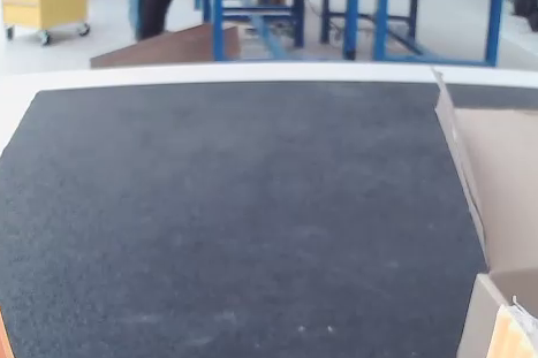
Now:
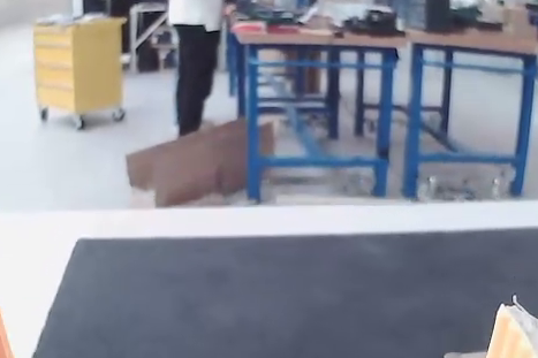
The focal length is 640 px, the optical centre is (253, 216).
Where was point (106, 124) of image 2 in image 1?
[71, 39]
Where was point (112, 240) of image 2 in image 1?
[72, 90]
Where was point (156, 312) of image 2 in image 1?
[114, 141]
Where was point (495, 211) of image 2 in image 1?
[465, 73]
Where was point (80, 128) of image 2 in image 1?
[45, 43]
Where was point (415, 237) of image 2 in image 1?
[382, 85]
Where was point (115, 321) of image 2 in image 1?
[72, 151]
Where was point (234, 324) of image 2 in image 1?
[195, 148]
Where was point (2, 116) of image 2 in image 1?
out of view
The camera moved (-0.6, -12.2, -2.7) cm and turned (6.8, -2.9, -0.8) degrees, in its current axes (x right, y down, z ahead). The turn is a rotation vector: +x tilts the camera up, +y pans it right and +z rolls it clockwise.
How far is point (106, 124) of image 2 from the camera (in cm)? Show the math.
In image 1: (71, 39)
Lens distortion: too large to triangulate
Estimated depth ≈ 478.5 cm
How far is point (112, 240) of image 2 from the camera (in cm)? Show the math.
In image 1: (72, 90)
Lens distortion: too large to triangulate
Estimated depth ≈ 98.2 cm
